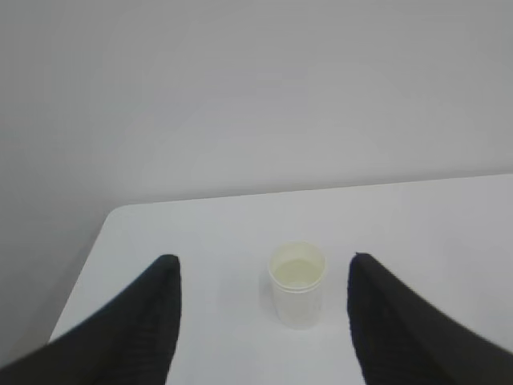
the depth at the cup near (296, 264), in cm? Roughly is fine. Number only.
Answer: 49
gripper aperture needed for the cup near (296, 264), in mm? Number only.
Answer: 52
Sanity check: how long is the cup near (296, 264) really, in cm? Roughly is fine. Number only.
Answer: 10
